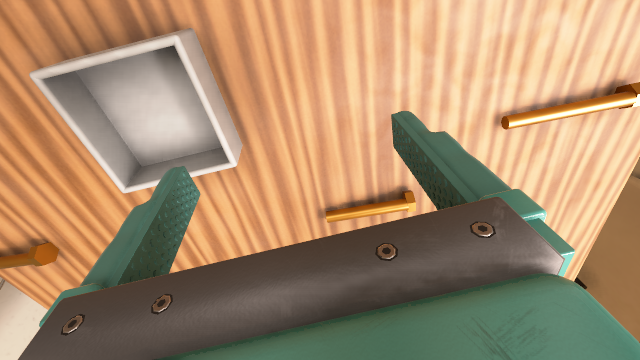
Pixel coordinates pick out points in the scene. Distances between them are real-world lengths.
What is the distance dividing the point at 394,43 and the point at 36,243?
371mm

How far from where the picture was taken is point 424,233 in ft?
0.202

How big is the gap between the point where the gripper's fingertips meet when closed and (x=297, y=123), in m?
0.084

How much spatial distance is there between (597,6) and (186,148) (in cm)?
32.6

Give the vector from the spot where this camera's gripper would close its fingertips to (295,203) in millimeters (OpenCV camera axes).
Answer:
(-9, 36, 124)

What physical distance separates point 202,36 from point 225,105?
0.155 ft

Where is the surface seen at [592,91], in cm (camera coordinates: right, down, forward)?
(23.5, -7.6, 24.1)

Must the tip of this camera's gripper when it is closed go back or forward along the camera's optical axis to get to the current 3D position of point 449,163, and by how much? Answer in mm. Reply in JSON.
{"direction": "back", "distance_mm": 52}

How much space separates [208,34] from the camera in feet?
0.612

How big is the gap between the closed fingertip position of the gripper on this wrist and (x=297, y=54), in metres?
0.090

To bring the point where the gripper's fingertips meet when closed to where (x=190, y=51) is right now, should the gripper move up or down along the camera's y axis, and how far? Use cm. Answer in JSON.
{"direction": "up", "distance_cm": 6.4}

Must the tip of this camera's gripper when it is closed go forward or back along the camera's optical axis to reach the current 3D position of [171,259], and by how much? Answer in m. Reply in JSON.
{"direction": "back", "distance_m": 0.034}

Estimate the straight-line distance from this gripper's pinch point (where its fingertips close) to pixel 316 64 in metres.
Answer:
0.090

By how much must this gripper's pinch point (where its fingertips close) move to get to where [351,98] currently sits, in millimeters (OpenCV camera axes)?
(41, -52, 70)

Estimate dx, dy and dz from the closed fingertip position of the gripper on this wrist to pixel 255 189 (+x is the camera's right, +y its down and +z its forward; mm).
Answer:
(-45, 22, 109)

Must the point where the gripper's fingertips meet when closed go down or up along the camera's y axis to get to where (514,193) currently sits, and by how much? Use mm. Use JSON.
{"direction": "down", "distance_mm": 17}

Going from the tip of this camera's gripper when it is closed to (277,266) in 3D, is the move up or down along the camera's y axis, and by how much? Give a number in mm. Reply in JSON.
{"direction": "down", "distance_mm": 33}

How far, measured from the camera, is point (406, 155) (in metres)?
0.132

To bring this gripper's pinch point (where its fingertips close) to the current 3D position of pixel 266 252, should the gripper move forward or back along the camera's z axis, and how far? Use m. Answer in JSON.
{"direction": "back", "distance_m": 0.084}

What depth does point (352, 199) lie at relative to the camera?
280mm
